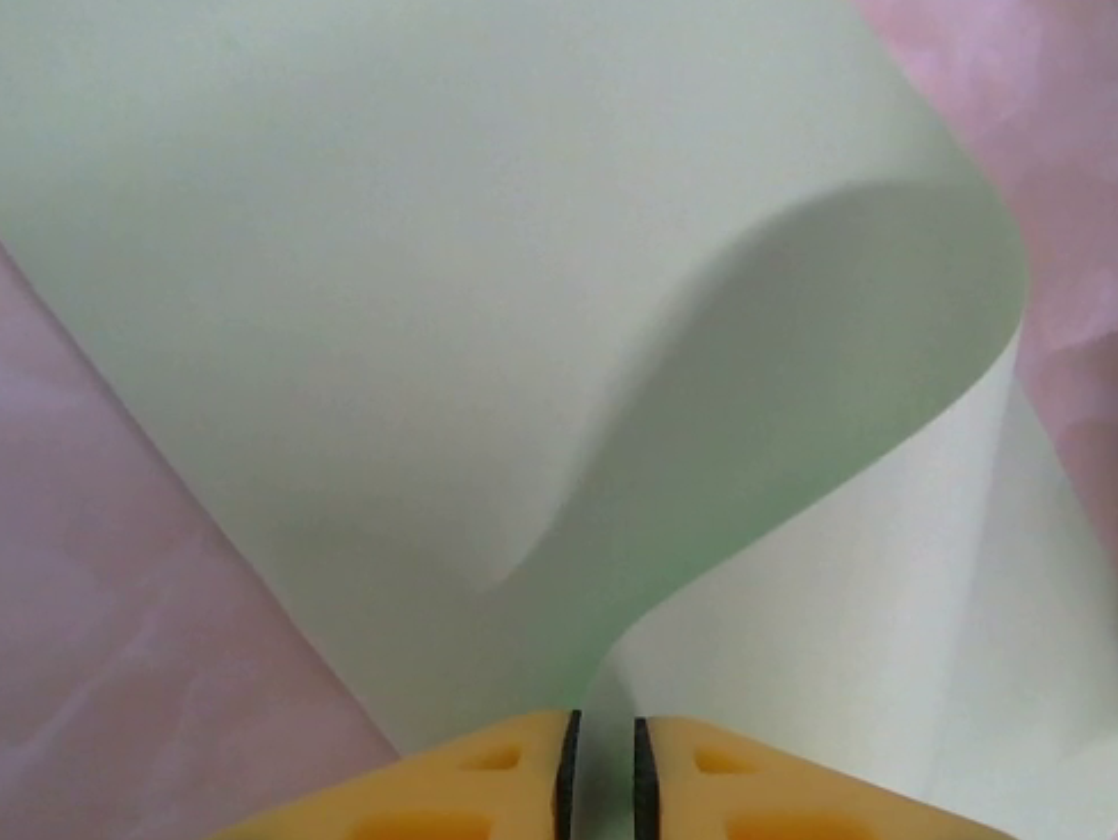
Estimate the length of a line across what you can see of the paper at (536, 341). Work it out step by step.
Real span: about 10.2 cm
Opposite edges: (251, 558), (895, 70)
Apparent span = sqrt((895 - 251)^2 + (558 - 70)^2) = 808 px
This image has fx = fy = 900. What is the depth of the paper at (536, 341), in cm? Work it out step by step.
Depth = focal length * real span / apparent span = 900 * 10.2 / 808 = 11.4 cm
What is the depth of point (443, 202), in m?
0.100
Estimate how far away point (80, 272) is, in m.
0.088
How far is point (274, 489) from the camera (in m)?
0.095
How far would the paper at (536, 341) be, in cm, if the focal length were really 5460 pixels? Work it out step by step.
Depth = focal length * real span / apparent span = 5460 * 10.2 / 808 = 68.9 cm
